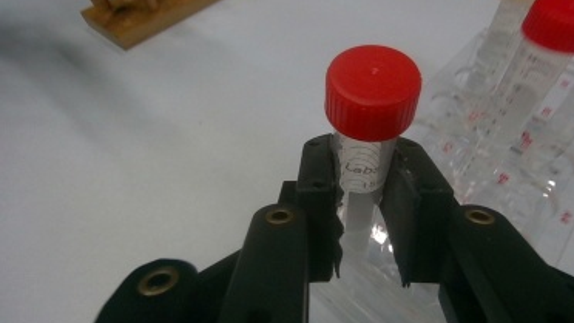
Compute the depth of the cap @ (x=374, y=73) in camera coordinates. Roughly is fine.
~6 cm

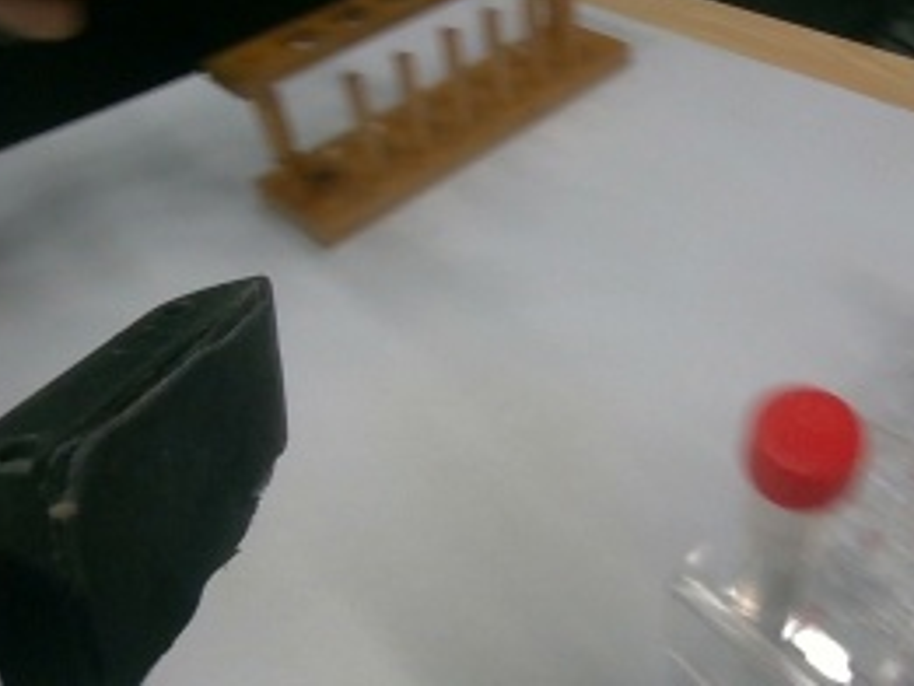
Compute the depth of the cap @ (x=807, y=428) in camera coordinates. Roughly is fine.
~14 cm

